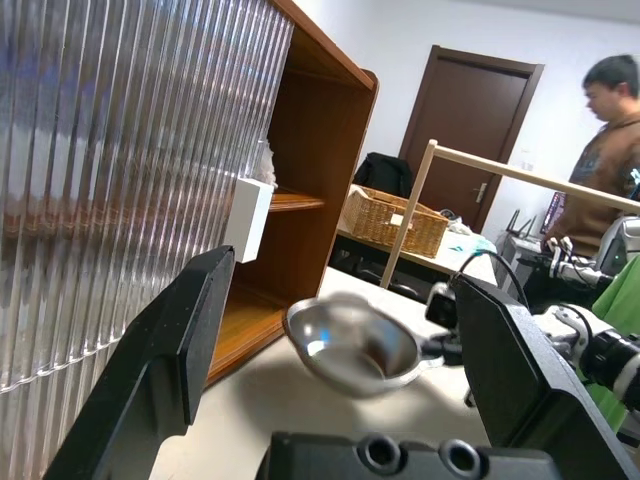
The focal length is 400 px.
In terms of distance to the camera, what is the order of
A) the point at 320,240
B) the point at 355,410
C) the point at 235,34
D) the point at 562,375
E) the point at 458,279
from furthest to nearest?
the point at 320,240 > the point at 355,410 > the point at 235,34 > the point at 458,279 > the point at 562,375

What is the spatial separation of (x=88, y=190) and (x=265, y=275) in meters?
0.354

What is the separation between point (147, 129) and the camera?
0.613 feet

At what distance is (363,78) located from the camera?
0.389 meters

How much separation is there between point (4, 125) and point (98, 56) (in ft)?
0.145

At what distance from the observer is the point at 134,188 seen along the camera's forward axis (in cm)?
19.2

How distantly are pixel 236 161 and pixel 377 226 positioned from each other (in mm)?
946

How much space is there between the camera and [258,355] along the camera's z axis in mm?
417

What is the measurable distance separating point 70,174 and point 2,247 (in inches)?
1.46

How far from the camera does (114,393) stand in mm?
65

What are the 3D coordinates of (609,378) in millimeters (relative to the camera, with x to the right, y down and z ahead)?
(288, 137, 387)

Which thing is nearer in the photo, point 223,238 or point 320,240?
point 223,238

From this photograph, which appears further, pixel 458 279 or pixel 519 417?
pixel 458 279

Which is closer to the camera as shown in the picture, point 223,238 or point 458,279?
point 458,279

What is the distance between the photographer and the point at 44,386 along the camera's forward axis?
182 millimetres

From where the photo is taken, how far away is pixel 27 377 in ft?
0.569

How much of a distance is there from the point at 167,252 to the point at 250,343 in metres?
0.197

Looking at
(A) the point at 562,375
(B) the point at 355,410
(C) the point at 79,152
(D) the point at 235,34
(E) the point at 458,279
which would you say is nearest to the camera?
(A) the point at 562,375

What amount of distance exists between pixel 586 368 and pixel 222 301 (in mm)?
437

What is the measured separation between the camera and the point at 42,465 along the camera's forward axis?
7.63 inches

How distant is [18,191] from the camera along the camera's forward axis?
14.4cm

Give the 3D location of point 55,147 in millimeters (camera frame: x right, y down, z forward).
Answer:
(-102, -36, 151)

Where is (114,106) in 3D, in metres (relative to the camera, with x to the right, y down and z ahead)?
(-0.088, -0.058, 0.167)
